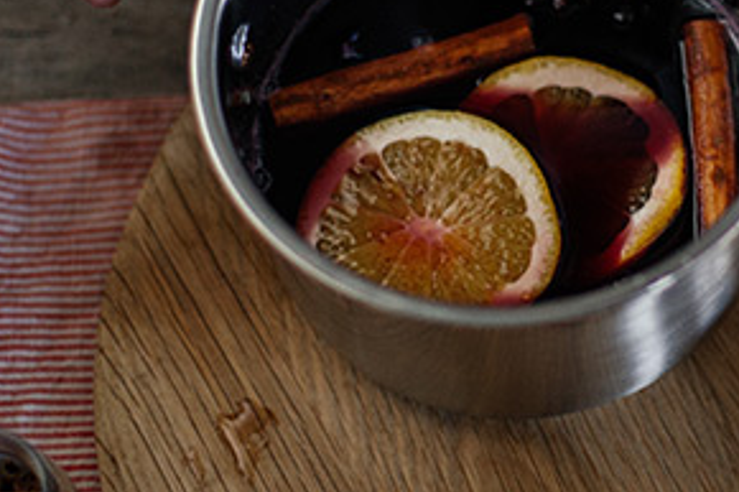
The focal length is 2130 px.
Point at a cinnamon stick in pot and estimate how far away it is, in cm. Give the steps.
Pixel: (401, 72)
Endpoints: (271, 113), (531, 34)
Span in pixels = √((531 - 271)² + (113 - 34)²) = 272 px
Real span ≈ 8.2 cm
Distance = focal length × real span / span in pixels = 2130 × 8.2 / 272 = 64.2 cm
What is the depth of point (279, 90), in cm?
63.4
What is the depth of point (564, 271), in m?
0.624
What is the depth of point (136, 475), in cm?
62.9
